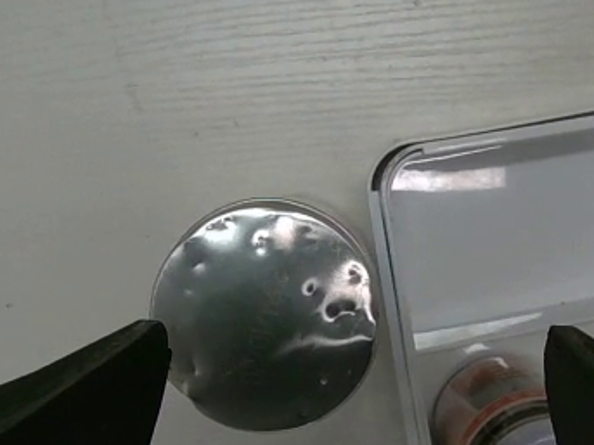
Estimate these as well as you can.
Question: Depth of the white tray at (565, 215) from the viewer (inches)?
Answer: approx. 11.8 in

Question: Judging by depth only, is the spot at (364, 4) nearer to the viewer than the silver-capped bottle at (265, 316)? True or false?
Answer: false

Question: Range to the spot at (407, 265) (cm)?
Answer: approx. 30.6 cm

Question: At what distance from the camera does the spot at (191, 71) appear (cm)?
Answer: approx. 31.6 cm

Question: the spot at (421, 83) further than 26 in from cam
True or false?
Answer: false

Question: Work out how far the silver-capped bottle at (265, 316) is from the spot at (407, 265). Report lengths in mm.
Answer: approx. 150 mm

